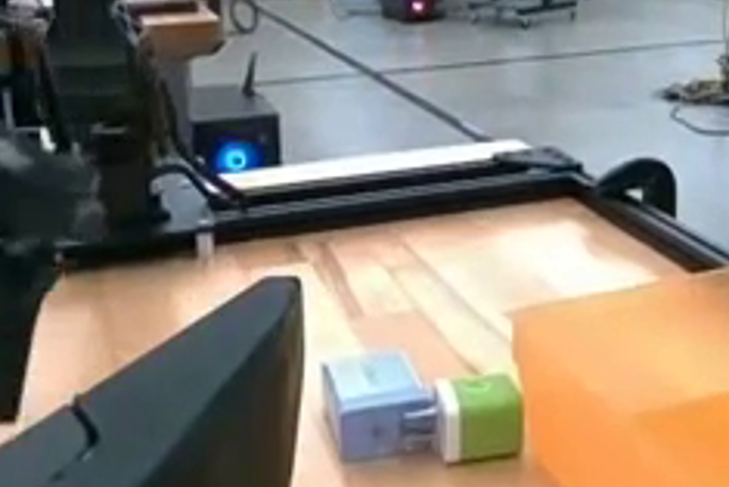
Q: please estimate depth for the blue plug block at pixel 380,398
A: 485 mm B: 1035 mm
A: A
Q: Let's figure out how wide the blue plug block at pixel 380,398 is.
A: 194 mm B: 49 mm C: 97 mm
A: B
